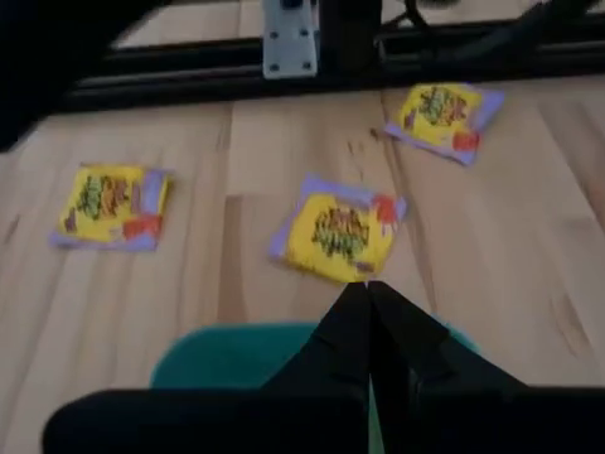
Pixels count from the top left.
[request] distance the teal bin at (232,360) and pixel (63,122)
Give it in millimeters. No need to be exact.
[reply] 306
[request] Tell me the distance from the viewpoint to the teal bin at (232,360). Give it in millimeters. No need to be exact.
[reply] 215
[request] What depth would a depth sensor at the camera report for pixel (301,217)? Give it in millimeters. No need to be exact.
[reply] 299
